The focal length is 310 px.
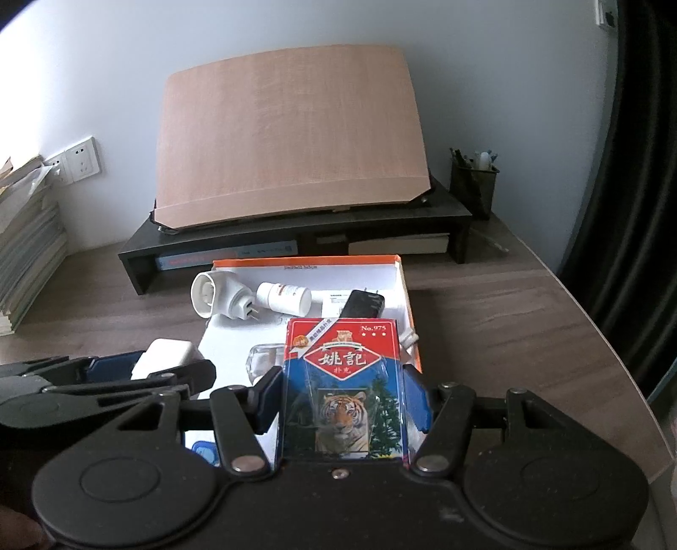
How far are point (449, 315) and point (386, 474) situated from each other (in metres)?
0.31

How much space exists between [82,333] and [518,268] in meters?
0.64

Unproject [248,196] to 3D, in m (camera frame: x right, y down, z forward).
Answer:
(-0.115, -0.125, 0.373)

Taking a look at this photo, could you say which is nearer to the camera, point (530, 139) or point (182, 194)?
point (182, 194)

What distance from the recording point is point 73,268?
0.50 m

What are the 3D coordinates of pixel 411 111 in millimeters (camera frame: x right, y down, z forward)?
(100, -261, 382)

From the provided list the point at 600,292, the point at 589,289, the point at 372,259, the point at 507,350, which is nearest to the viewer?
the point at 507,350

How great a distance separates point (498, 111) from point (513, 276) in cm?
33.7

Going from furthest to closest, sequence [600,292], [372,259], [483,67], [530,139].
[600,292], [530,139], [483,67], [372,259]

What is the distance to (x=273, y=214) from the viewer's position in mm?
380

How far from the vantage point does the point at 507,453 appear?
0.06 metres

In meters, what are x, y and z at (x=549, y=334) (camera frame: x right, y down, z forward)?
(0.240, 0.043, 0.304)

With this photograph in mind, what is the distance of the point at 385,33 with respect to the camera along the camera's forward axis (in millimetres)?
381

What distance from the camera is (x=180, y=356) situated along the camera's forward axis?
0.16 meters

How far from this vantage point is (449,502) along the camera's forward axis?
0.04m

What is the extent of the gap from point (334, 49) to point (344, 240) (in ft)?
0.99

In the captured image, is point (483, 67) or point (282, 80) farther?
point (483, 67)

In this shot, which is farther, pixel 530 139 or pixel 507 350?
pixel 530 139

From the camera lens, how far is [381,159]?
38.7 cm

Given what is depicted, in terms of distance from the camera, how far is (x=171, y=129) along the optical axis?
37.0cm

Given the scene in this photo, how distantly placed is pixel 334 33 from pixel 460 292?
0.45m

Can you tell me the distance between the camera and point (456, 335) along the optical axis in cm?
31.7

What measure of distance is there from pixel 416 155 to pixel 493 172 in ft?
0.56
